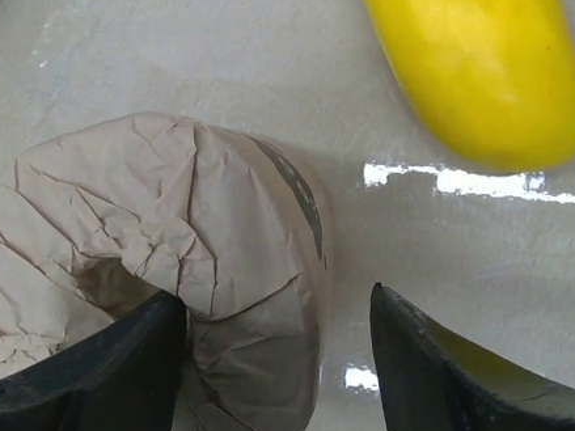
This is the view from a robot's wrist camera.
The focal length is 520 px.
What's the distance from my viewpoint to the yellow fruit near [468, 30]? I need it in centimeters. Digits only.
17.0
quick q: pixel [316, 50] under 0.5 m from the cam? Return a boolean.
True
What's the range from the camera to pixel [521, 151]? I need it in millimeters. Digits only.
181
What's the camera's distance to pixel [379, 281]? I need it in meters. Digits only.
0.232
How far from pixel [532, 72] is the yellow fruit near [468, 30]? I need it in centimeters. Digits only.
2.5
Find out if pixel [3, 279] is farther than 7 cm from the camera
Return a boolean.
True
